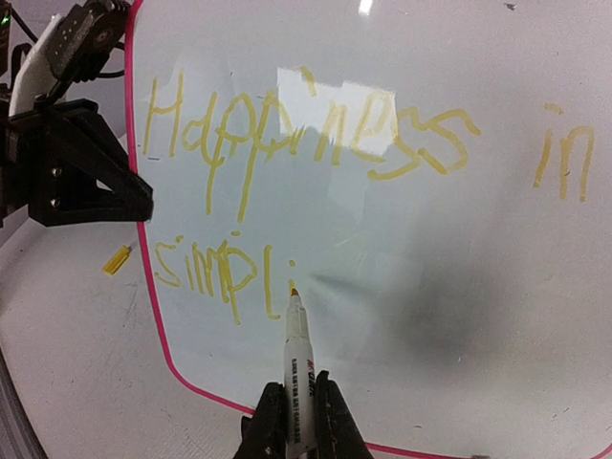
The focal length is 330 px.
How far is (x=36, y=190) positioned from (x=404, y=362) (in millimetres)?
232

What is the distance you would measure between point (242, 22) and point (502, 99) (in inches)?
4.48

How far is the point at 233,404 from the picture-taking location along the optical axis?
0.708 feet

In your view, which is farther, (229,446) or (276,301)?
(229,446)

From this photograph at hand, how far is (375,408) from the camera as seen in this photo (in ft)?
0.553

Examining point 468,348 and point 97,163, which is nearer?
point 468,348

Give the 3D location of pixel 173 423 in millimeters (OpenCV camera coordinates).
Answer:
(-108, 165, 235)

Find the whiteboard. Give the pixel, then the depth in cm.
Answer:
(460,316), 13.7 cm

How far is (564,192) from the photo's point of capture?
10.4cm

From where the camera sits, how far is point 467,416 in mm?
151

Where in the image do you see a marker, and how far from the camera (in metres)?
(295, 349), 0.109 metres

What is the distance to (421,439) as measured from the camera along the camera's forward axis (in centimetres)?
16.8

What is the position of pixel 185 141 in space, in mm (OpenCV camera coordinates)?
(-58, -45, 157)

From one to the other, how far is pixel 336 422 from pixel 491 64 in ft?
0.425

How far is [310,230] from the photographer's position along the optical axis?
150mm

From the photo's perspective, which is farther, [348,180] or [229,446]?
[229,446]

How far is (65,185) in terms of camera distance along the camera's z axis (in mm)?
164

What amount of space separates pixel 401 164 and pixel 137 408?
0.958ft

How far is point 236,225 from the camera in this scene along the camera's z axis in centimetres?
16.3
